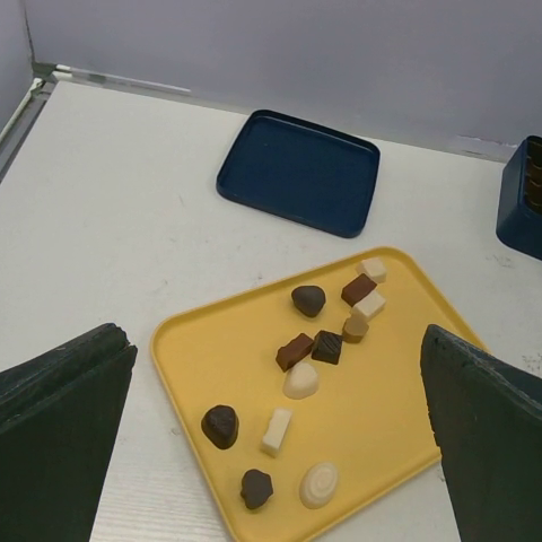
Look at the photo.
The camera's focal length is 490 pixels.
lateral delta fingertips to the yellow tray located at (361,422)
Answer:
Right 71 mm
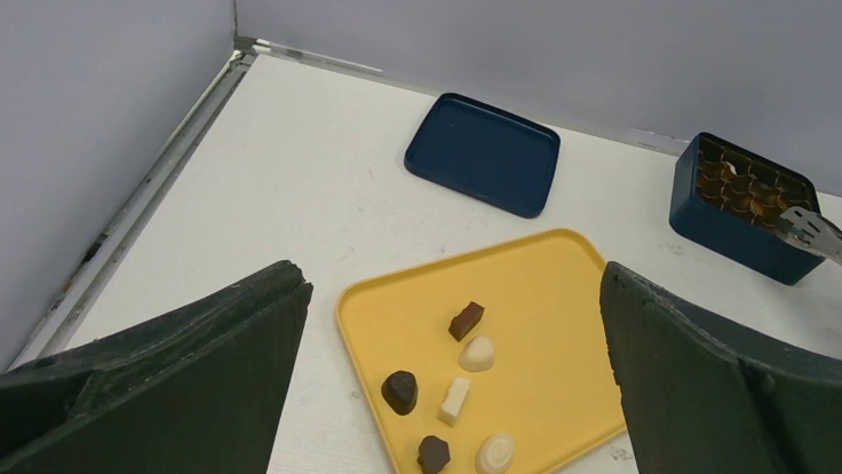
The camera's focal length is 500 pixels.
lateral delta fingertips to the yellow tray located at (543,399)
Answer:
Right 76 mm
